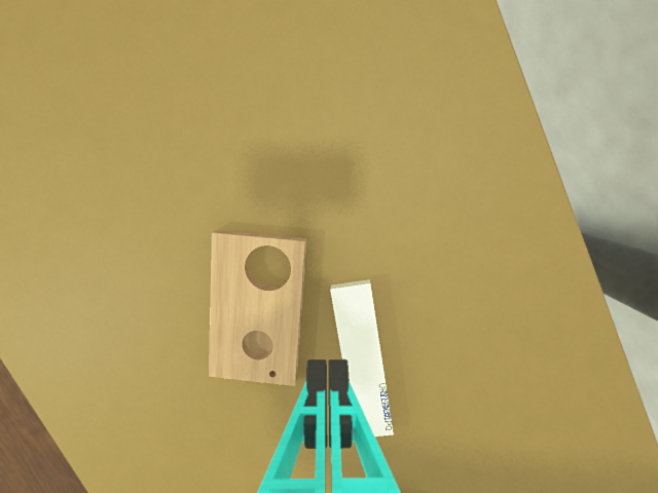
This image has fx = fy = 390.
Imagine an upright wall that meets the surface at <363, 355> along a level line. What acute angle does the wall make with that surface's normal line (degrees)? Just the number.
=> 0
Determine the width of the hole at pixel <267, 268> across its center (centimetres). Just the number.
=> 3.9
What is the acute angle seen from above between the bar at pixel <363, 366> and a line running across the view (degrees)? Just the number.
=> 81
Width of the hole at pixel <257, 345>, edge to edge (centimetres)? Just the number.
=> 2.7
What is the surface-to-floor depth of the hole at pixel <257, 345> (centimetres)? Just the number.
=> 0.9
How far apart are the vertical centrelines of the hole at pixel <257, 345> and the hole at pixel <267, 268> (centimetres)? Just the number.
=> 7.0
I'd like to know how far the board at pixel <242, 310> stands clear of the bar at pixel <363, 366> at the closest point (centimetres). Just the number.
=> 2.4
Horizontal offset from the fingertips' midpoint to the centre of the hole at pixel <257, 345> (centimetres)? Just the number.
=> 10.1
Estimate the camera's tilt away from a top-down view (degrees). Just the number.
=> 12
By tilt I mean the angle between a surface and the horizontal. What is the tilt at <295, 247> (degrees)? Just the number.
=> 0
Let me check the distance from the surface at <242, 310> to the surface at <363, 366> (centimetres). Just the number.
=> 11.4
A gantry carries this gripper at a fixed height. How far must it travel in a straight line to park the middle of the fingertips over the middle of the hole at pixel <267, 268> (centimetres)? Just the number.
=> 6.1
